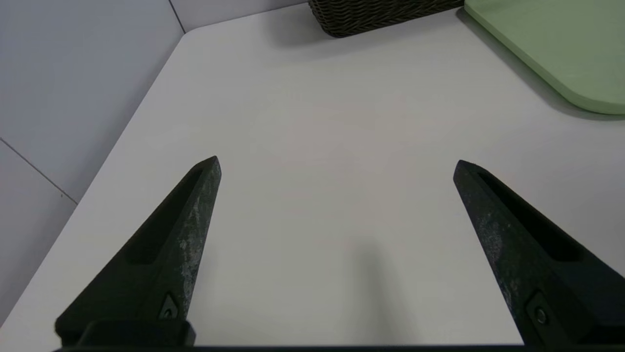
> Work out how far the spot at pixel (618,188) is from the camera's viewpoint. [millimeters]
I'd say 187 millimeters.
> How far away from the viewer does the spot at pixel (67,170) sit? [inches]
Estimated at 11.8 inches.
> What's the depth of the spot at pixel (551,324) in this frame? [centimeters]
Its depth is about 7.3 centimeters.
